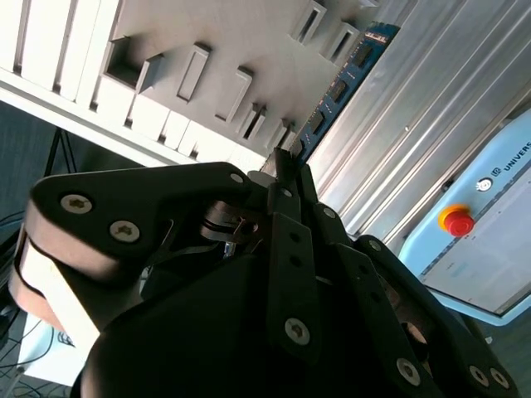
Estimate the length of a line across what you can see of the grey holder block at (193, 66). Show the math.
Actual size ≈ 5.7 cm
Edge pixels: (180, 98), (203, 44)
Size in pixels = √((203 − 180)² + (98 − 44)²) = 59 px
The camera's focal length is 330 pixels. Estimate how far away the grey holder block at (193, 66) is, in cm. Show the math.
Distance = focal length × actual size / size in pixels = 330 × 5.7 / 59 = 31.9 cm
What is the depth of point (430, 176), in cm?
39.5
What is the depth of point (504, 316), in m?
0.471
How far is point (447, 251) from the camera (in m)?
0.412
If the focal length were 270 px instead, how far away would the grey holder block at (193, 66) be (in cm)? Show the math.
Distance = focal length × actual size / size in pixels = 270 × 5.7 / 59 = 26.1 cm
